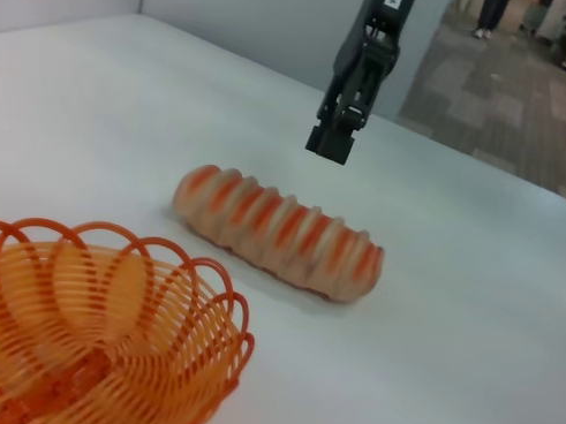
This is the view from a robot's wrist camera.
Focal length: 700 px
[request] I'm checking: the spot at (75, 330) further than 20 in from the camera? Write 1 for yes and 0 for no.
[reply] 0
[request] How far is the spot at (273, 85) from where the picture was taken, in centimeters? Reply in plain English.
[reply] From where the picture was taken, the spot at (273, 85) is about 77.9 cm away.
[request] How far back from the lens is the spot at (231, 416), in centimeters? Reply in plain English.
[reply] The spot at (231, 416) lies at roughly 31.5 cm from the camera.
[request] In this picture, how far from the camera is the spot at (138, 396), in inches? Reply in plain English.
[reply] In this image, the depth of the spot at (138, 396) is roughly 11.6 in.
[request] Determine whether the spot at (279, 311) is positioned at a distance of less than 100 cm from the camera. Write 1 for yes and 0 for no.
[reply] 1
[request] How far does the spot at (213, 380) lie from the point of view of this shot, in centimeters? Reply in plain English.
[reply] The spot at (213, 380) appears at a camera distance of 28.3 cm.
